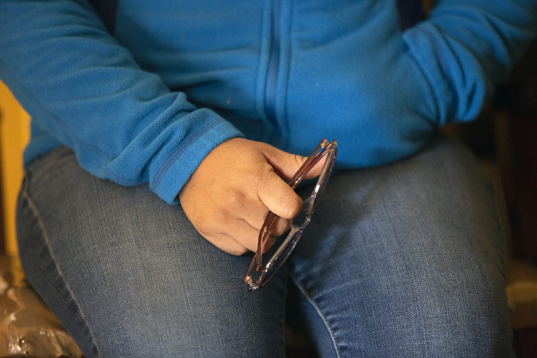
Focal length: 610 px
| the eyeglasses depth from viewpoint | 0.489 m |
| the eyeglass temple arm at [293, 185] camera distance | 0.487 m |
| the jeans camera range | 0.547 m |
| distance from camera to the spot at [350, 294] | 0.534 m |
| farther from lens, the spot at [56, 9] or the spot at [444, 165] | the spot at [444, 165] |
